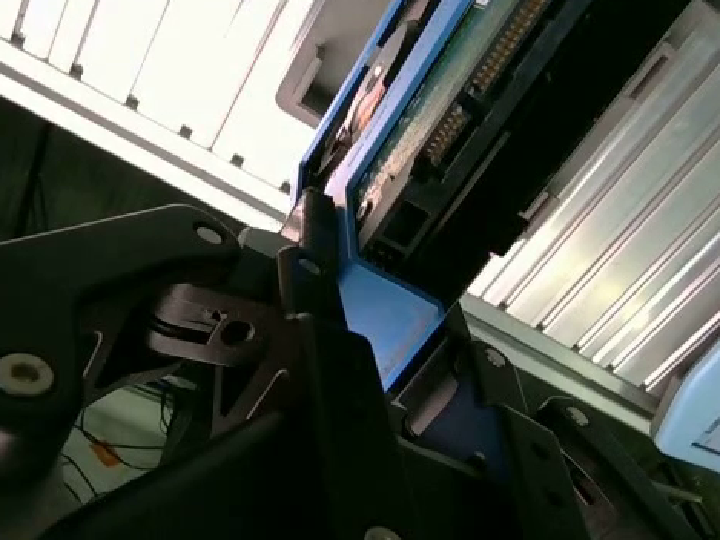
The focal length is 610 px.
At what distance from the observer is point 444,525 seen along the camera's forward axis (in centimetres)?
8.4

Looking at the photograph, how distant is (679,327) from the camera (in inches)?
20.12

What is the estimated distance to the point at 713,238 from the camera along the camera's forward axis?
18.64 inches

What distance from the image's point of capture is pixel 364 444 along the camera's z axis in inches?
3.15

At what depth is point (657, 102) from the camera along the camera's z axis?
42.3cm

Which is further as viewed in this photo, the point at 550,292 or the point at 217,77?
the point at 550,292

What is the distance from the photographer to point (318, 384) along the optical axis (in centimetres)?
8.6

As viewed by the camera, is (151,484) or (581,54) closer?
(151,484)

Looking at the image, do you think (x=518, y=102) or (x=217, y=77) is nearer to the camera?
(x=518, y=102)

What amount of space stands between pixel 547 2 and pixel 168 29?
0.330 m

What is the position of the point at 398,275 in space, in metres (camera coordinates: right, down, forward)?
(0.009, 0.001, 0.141)

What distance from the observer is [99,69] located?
39.9cm

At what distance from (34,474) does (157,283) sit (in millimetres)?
38

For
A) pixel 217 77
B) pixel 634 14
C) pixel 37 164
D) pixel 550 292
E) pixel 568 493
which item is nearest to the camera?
pixel 568 493

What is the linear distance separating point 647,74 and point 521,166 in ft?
1.014

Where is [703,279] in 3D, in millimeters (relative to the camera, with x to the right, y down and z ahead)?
(270, 8, 491)

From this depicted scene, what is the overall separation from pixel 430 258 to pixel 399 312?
0.047 ft

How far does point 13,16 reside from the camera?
0.381 m

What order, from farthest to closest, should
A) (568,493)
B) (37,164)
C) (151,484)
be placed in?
(37,164), (568,493), (151,484)

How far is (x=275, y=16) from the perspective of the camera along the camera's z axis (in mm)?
388

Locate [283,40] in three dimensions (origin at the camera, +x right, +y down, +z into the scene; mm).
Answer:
(-50, -147, 396)

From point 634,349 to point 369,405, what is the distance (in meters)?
0.493

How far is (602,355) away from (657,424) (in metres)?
0.074
